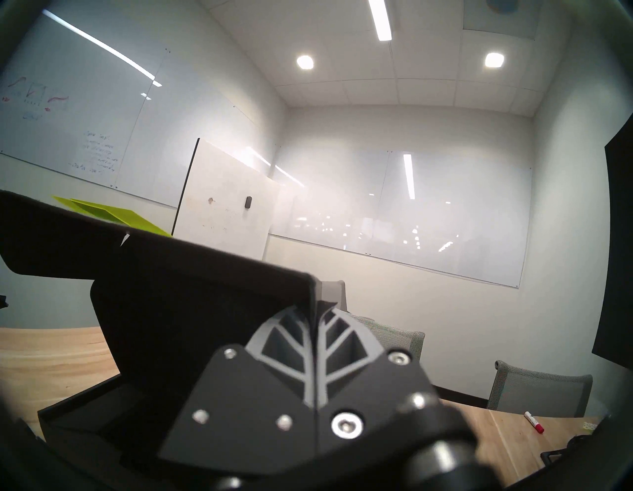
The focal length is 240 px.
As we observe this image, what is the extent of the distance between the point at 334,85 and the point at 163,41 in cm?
181.0

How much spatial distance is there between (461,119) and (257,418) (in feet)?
10.24

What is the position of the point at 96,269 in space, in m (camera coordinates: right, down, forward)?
(-0.199, 0.029, 0.192)

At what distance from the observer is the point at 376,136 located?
2.74m

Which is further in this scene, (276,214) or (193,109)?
(276,214)

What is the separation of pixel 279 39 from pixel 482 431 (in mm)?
3058

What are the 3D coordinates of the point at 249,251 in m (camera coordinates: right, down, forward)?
(-0.706, 0.136, 2.650)

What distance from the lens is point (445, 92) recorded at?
2.25 meters

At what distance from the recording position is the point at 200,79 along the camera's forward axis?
2003 millimetres

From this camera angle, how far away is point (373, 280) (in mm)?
2500

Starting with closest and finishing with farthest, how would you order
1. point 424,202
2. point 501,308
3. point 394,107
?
point 501,308
point 424,202
point 394,107

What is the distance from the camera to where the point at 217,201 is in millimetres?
2149

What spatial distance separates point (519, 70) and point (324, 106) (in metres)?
2.25

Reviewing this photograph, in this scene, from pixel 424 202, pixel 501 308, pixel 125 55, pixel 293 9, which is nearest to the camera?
pixel 125 55

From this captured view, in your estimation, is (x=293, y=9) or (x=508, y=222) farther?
(x=508, y=222)

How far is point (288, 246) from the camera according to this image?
9.774 ft

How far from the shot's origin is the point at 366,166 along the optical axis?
273.3 centimetres

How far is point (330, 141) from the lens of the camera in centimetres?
297.8

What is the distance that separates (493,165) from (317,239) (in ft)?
6.64

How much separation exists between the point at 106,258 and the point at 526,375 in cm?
113.8

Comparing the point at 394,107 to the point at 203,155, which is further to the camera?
the point at 394,107

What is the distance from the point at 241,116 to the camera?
8.379 ft

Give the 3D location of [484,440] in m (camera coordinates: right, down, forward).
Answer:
(0.431, 0.507, 0.461)
